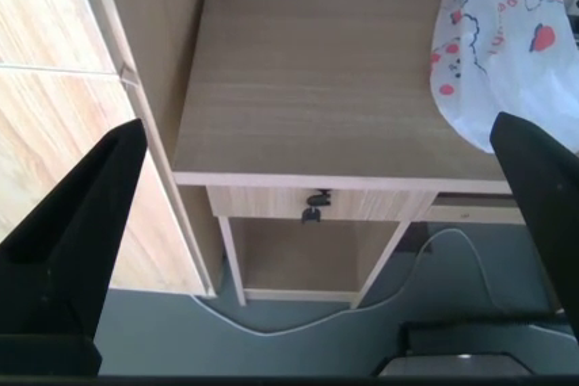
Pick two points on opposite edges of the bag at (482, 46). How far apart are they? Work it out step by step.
Physical span ≈ 15.2 cm
Opposite edges: (430, 67), (566, 14)
Span in pixels = sqrt((566 - 430)^2 + (67 - 14)^2) = 146 px
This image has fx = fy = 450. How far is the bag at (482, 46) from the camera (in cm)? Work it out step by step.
Distance from the camera = focal length * physical span / span in pixels = 450 * 15.2 / 146 = 46.8 cm
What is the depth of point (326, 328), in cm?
107.7
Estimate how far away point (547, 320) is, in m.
1.084
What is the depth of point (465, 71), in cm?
50.5
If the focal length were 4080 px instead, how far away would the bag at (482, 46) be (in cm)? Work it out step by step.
Distance from the camera = focal length * physical span / span in pixels = 4080 * 15.2 / 146 = 424.8 cm
